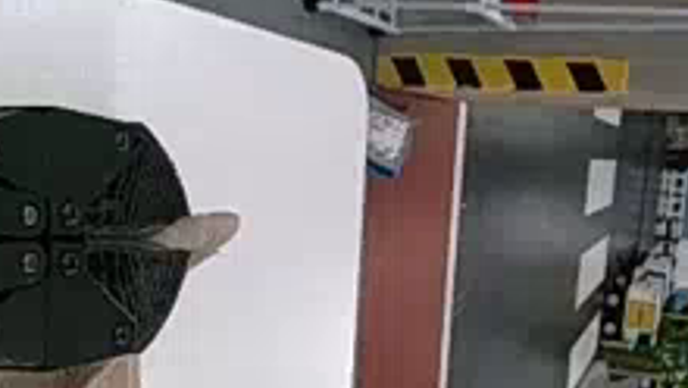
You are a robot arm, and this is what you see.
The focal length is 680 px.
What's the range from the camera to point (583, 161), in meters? 5.96 m.
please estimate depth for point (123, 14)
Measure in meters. 0.31 m.
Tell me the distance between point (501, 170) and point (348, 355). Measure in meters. 3.41 m.
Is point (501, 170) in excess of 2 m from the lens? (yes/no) Yes.
